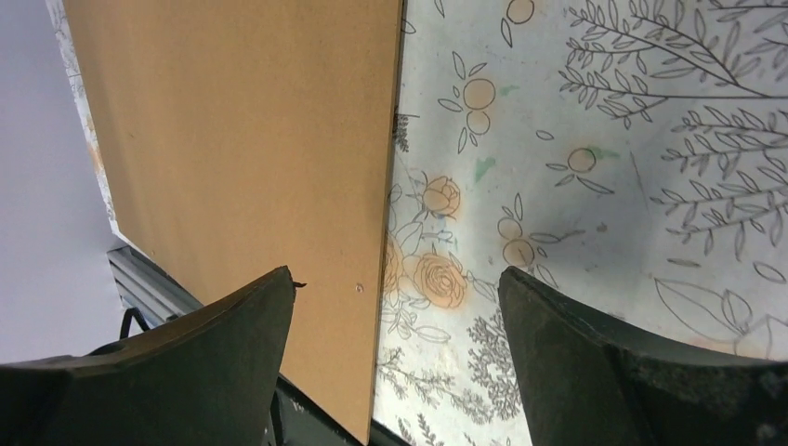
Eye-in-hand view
In the comparison of the brown backing board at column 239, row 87 and the flowery cloth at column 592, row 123, the gripper's nearest is the flowery cloth.
